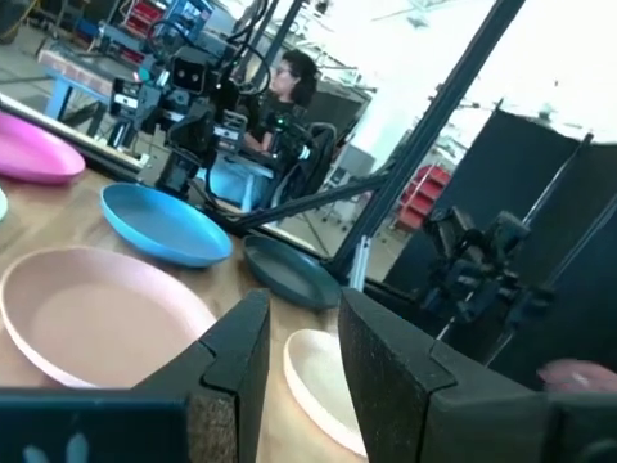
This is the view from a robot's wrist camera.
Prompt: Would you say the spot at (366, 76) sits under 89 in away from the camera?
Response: no

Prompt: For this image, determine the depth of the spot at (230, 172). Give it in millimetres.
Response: 2390

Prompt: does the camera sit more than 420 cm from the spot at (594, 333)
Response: no

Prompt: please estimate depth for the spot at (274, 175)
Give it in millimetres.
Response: 2235

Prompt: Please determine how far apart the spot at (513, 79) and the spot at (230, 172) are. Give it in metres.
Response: 2.545

